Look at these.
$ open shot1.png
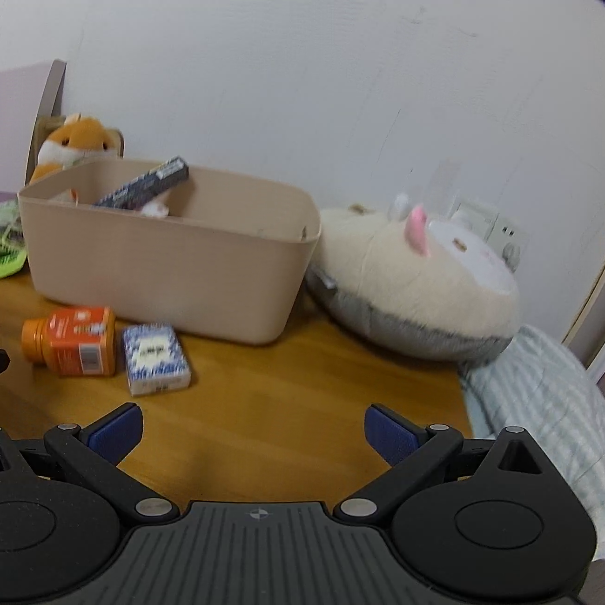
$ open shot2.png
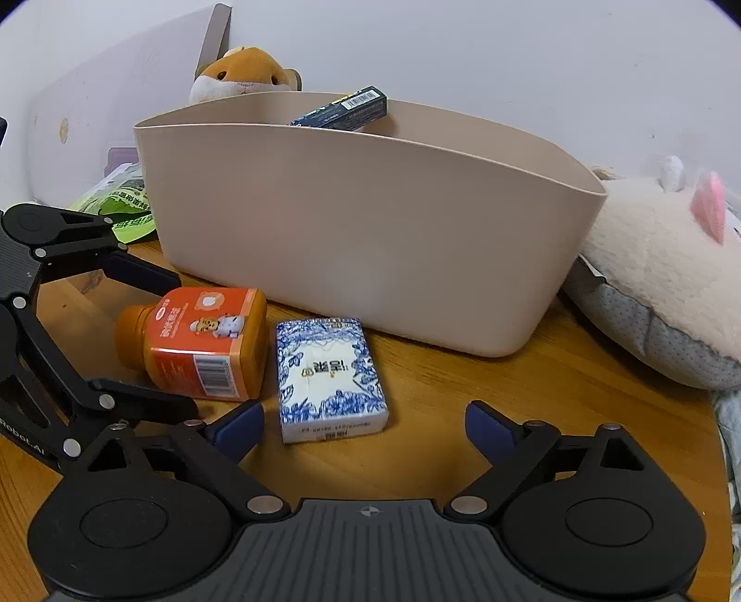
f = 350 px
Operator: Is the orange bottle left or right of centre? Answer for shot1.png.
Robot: left
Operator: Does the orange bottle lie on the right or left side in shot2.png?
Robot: left
